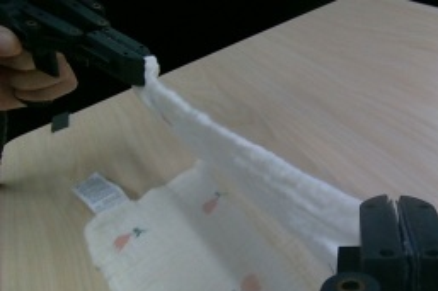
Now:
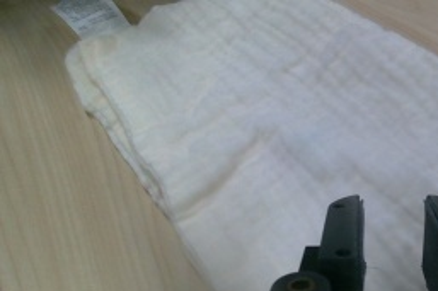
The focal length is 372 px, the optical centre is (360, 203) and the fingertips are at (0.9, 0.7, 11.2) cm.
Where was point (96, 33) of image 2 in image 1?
[107, 209]
